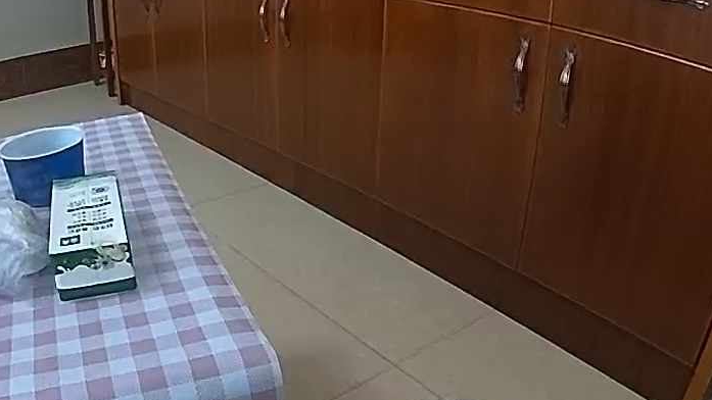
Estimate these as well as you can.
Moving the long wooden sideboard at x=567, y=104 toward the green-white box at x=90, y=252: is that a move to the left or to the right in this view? left
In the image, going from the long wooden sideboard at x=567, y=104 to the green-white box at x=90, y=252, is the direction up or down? down
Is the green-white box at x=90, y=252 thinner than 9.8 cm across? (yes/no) yes
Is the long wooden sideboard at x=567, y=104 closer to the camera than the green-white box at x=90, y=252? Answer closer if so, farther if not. farther
